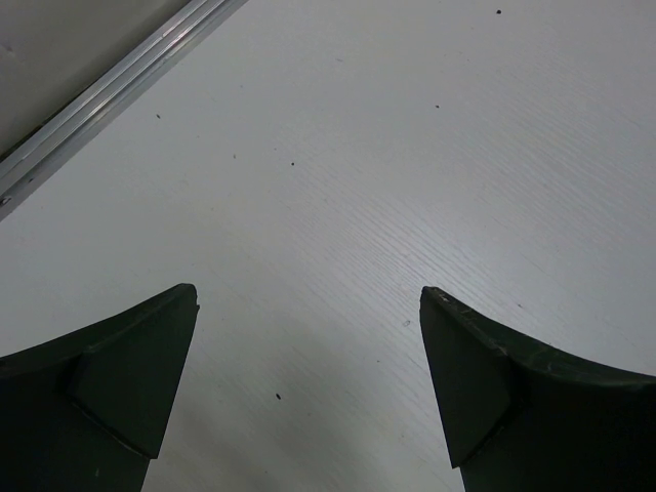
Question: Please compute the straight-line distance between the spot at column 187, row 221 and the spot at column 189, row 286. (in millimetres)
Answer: approximately 144 mm

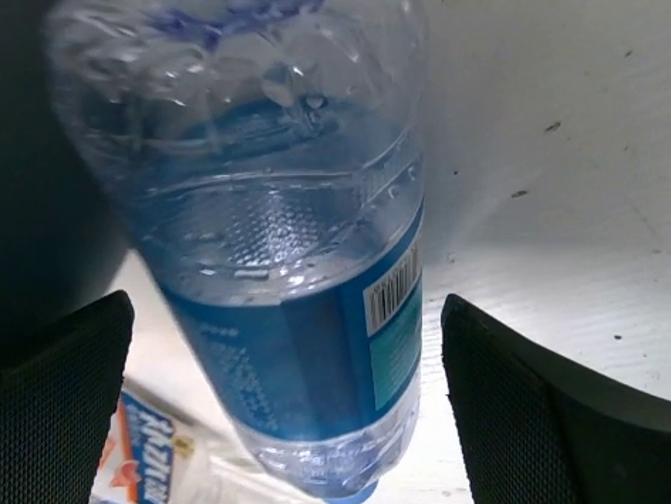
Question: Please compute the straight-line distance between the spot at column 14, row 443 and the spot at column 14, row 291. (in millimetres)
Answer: approximately 38 mm

